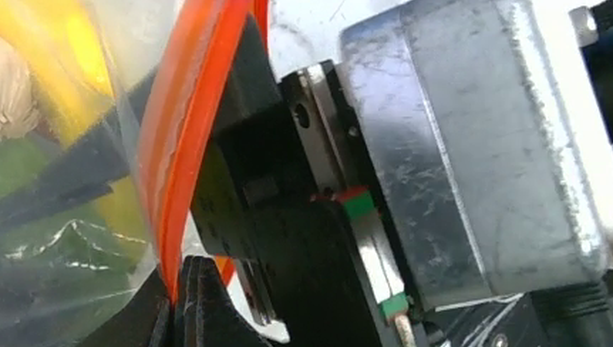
Say the depth of the spot at (185, 43).
The depth is 5 in.
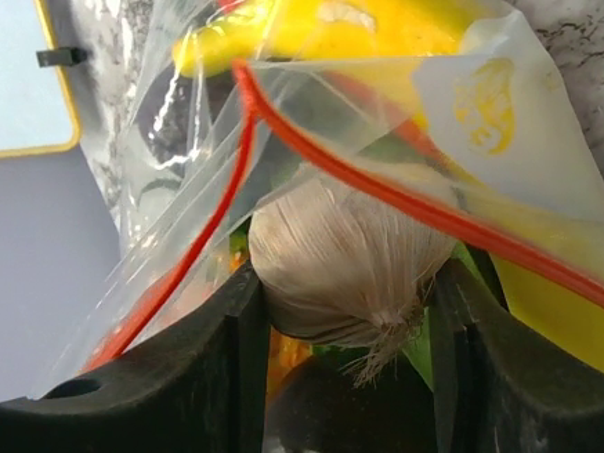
Say the depth of the spot at (454, 258).
The depth is 5 in.
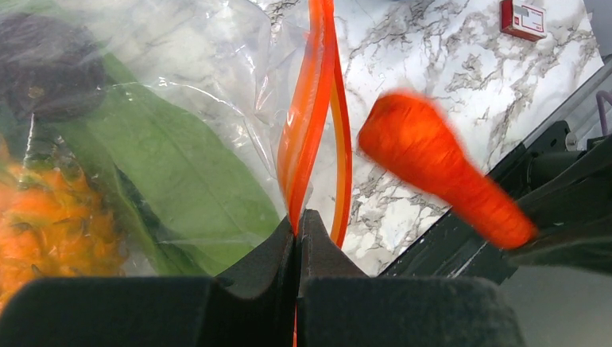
Say the depth of the spot at (203, 222).
The depth is 8 in.
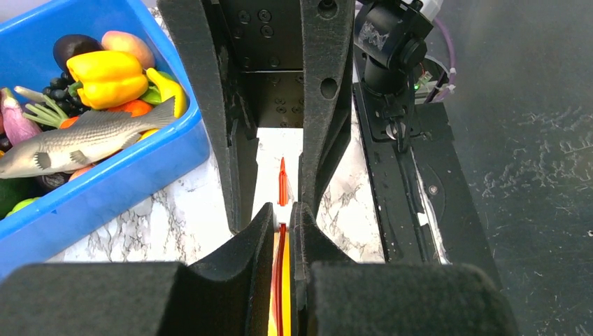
Say the depth of the spot at (208, 161).
The depth is 17 in.
